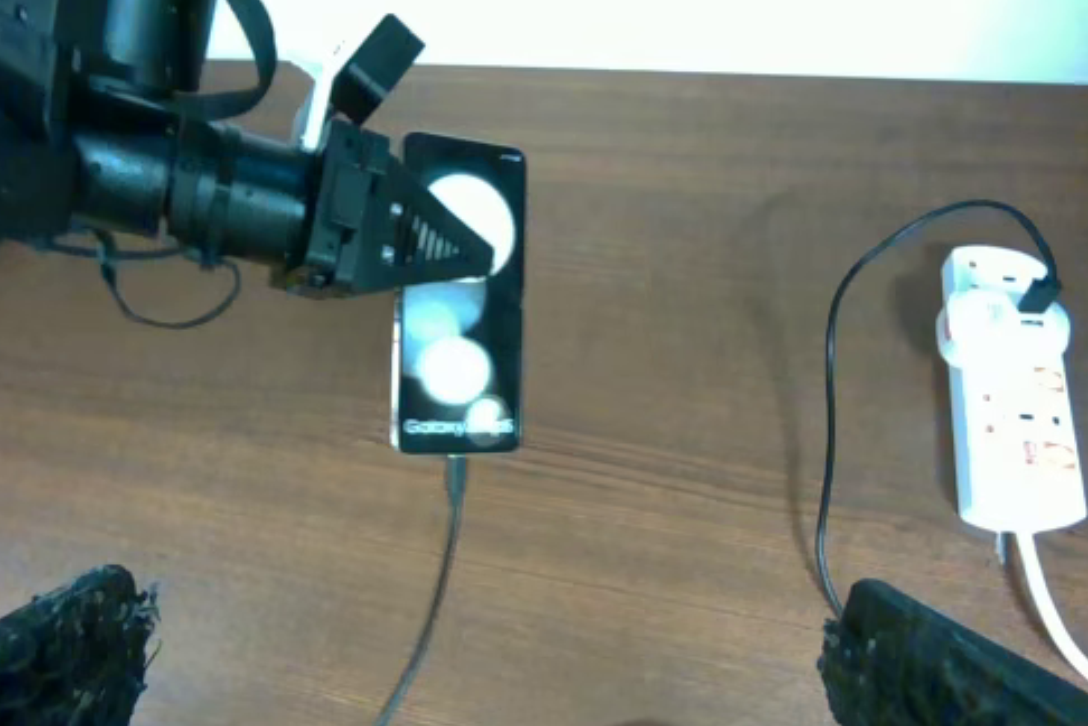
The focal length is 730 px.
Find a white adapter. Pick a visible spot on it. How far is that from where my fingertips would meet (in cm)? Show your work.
Where the fingertips would meet: pixel (493, 610), depth ≈ 9.5 cm
White adapter: pixel (1001, 343), depth ≈ 46.8 cm
Ahead = object depth − fingertip depth = 46.8 − 9.5 = 37.3 cm
Right of the fingertips ≈ 32.9 cm
Down from the fingertips ≈ -3.5 cm
Distance = √(ahead² + right² + down²) = √(37.3² + 32.9² + (-3.5)²) = 49.9 cm
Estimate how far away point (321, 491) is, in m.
0.54
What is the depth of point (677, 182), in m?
0.64
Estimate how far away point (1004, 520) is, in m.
0.45
